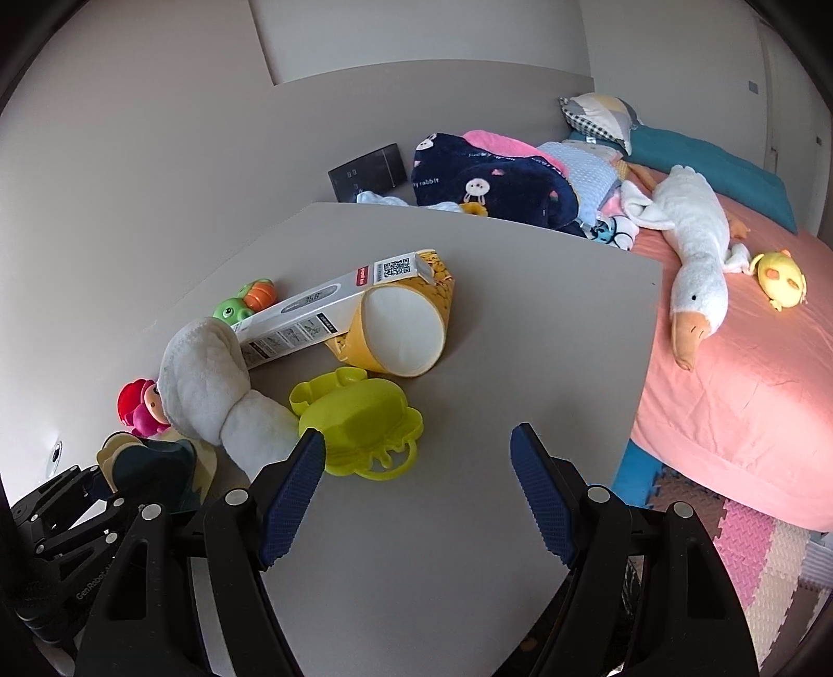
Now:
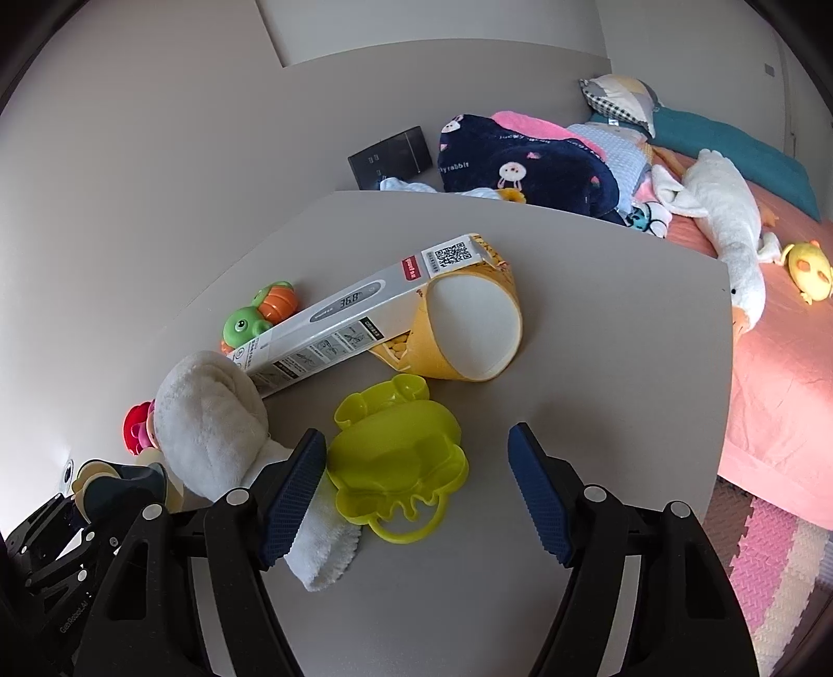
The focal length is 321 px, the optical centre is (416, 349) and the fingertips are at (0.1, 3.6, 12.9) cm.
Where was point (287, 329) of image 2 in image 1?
[263, 317]
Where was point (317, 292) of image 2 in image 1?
[293, 289]
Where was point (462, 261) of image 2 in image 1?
[401, 274]
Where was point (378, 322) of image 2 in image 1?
[332, 318]
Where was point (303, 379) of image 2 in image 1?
[272, 360]
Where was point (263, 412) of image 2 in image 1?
[247, 373]
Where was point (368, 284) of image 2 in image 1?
[329, 286]
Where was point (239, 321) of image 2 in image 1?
[226, 308]
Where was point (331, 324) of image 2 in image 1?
[295, 316]
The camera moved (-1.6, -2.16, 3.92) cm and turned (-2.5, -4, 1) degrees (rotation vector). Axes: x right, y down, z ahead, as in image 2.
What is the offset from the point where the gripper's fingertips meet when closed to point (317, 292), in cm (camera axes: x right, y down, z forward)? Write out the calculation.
Match in image 1: (293, 289)
Lens distortion: too large to triangulate
Depth by eye ≈ 24.7 cm
Right of the camera ≈ -8.0 cm
Down from the camera ≈ -4.6 cm
Offset = (right, down, depth) − fingertips = (-8.0, -4.6, 24.7) − (0.1, 3.6, 12.9) = (-8.1, -8.2, 11.8) cm
Between the fingers? no
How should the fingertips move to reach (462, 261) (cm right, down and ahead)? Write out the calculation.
Match in image 1: (401, 274)
Lens distortion: too large to triangulate
Depth by eye ≈ 14.1 cm
Right of the camera ≈ 2.1 cm
Down from the camera ≈ -4.0 cm
Offset = (right, down, depth) − fingertips = (2.1, -4.0, 14.1) − (0.1, 3.6, 12.9) = (2.0, -7.6, 1.2) cm
Between the fingers? no
